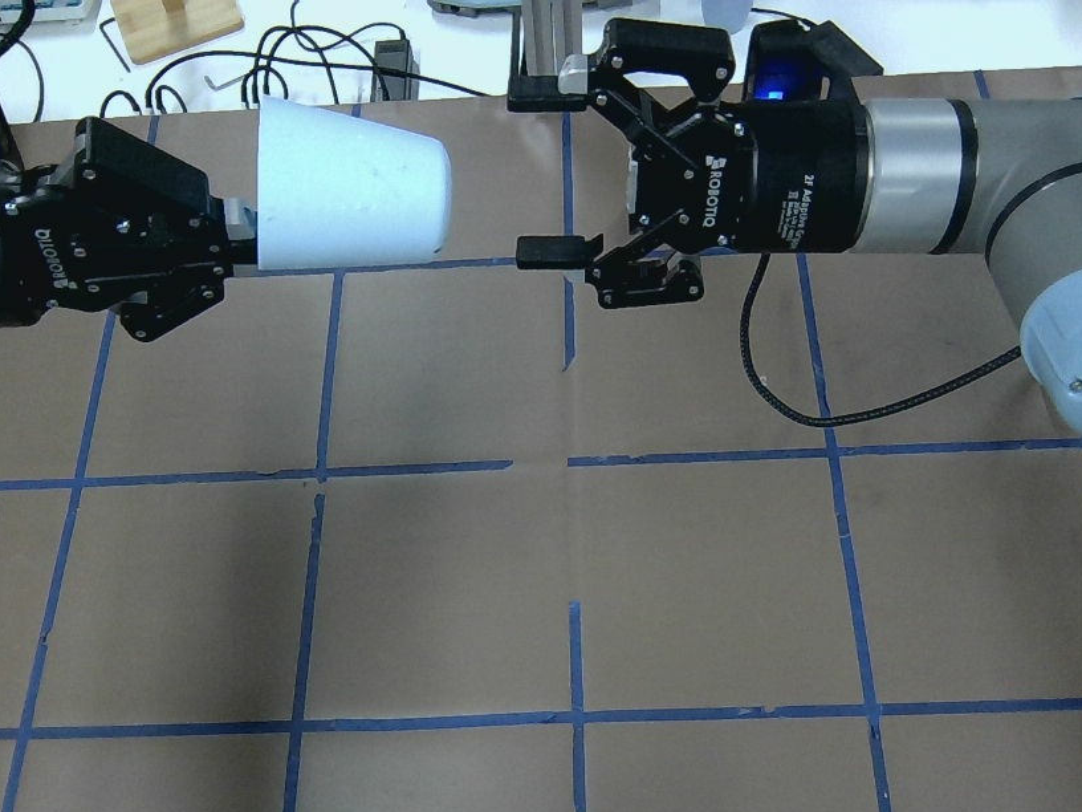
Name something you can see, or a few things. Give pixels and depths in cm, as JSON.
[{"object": "wooden stand", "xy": [149, 29], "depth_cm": 126.0}]
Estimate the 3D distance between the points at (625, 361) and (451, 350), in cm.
17.7
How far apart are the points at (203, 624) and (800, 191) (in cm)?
64.3
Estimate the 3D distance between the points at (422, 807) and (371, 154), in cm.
54.4
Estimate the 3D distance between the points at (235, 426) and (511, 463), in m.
0.280
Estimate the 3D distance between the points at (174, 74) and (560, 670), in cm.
97.2
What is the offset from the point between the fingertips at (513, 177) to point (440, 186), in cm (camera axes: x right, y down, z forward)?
-3.1, 2.2, -5.4
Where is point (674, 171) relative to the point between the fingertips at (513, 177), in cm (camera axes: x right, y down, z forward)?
7.9, 0.6, -2.7
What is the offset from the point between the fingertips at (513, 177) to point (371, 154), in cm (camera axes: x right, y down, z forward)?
-6.1, 1.0, -6.2
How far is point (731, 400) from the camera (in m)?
0.900
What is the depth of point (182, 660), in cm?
82.7
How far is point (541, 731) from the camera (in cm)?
77.9
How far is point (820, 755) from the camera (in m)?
0.767
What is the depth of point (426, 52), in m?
1.225
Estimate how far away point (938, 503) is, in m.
0.846
